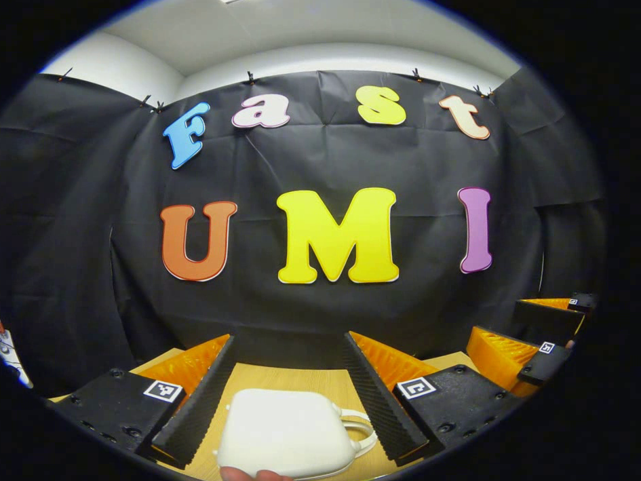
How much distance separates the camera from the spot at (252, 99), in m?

0.664 m

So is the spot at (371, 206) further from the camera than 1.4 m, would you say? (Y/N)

N

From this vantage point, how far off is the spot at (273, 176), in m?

0.620 m

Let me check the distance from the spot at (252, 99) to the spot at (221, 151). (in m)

0.298 m

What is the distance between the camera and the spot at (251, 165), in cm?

63.5 cm

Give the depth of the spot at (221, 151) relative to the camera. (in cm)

65.3 cm

